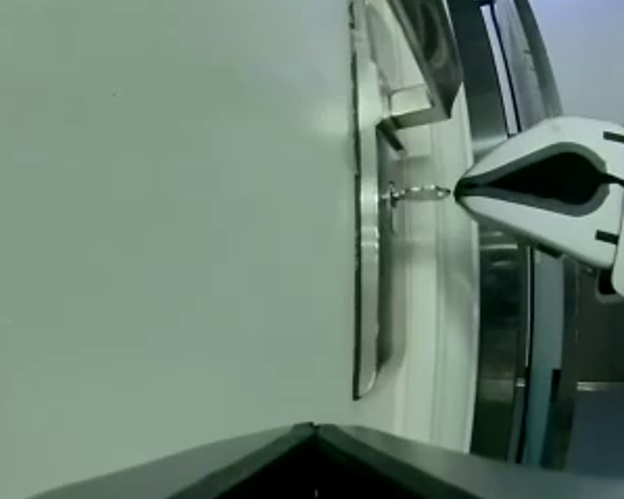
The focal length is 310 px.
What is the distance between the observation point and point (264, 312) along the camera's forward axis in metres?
0.124

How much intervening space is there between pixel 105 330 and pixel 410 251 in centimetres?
22.3

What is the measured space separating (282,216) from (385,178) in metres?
0.103

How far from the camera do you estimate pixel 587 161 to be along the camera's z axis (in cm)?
15.4

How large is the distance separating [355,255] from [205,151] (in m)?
0.116

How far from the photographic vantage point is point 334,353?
166 millimetres

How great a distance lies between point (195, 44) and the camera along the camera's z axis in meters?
0.102

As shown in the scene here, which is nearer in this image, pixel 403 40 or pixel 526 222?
pixel 526 222

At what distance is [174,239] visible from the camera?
0.095m

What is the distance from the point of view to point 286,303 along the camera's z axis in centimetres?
13.6

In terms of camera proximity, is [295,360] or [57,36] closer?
[57,36]

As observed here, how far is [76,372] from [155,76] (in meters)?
0.092

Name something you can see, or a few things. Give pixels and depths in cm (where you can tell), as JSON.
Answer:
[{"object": "steel lock plate", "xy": [366, 253], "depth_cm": 19.5}, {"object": "key", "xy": [422, 193]}]

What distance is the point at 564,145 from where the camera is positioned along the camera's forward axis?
0.533 ft

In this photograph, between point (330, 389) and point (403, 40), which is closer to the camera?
point (330, 389)

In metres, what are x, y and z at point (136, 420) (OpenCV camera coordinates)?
(-0.052, 0.050, 0.078)

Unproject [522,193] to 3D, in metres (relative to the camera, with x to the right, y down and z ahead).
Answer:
(0.143, -0.039, 0.190)

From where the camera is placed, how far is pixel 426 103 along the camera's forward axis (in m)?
0.206
